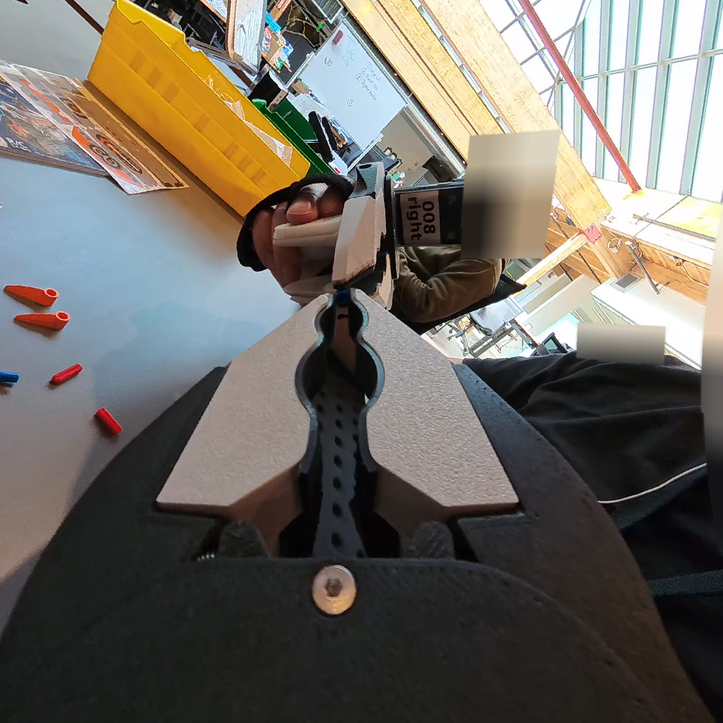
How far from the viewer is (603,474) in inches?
12.77

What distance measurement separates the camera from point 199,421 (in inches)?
3.16

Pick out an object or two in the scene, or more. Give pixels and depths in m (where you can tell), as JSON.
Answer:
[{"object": "dark perforated beam", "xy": [336, 452], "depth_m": 0.310}, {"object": "yellow bin", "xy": [189, 114], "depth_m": 0.445}, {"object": "small blue pin", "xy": [340, 298]}, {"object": "grey table", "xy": [131, 269], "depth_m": 0.283}]

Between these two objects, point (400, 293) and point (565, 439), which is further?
point (400, 293)

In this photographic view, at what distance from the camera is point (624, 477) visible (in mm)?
317

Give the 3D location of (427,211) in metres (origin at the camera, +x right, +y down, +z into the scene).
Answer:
(0.049, -0.115, 0.273)

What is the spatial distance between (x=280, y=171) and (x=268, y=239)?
0.30 meters

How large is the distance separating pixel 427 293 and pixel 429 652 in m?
1.21

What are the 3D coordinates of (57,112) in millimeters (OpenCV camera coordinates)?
(-295, -243, 328)

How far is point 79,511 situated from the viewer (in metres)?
0.06

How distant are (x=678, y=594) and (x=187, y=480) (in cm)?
31.0

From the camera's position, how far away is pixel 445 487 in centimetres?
7.0

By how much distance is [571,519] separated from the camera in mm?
66

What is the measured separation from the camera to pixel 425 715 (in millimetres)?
44

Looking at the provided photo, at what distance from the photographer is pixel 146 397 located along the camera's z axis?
227mm

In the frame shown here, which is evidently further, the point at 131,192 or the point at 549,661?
the point at 131,192

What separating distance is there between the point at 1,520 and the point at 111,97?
1.724 feet

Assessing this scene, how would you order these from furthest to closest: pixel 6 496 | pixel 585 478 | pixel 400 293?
pixel 400 293
pixel 585 478
pixel 6 496
